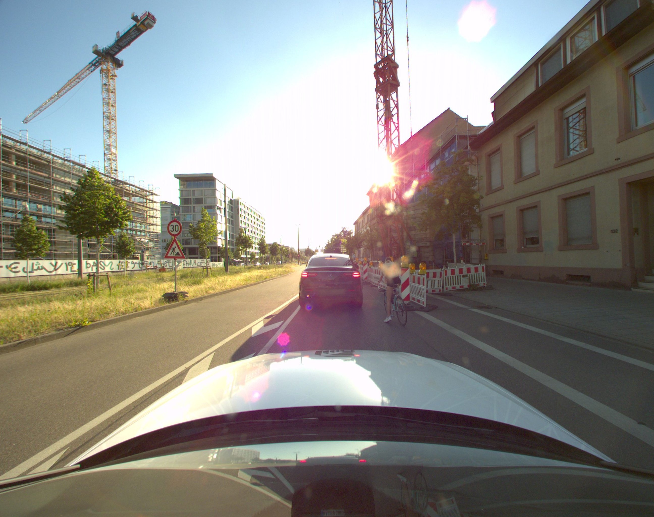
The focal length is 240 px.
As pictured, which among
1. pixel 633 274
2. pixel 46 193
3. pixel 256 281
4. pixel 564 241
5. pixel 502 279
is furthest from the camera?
pixel 46 193

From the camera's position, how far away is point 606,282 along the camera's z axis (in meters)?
8.79

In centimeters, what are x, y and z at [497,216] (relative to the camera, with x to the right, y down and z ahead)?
(982, -236, 1449)

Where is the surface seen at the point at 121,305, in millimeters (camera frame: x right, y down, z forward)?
(-6367, 1441, 7430)

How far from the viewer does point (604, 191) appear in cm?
879

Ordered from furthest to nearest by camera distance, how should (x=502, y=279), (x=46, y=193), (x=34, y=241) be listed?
(x=46, y=193) > (x=34, y=241) > (x=502, y=279)

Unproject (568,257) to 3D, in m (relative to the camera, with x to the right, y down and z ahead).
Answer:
(9.86, 0.01, 10.19)

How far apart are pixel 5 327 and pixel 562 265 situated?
17.7m

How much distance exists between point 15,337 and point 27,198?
51694 mm

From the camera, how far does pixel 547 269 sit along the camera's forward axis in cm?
1115

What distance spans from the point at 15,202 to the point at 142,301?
5018 centimetres

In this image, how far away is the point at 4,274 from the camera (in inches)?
1164

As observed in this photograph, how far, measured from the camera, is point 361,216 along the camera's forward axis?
61.4 m

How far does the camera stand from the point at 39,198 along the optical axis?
4156cm

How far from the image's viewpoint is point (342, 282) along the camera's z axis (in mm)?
7074

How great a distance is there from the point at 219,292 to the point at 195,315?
411cm

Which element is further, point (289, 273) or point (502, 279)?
point (289, 273)

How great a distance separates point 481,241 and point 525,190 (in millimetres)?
4139

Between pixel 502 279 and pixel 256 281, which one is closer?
pixel 502 279

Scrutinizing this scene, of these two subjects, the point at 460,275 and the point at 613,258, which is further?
the point at 460,275

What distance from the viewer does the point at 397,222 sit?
1467cm

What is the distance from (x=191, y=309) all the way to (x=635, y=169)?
14.9 m

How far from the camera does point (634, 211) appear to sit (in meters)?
8.26
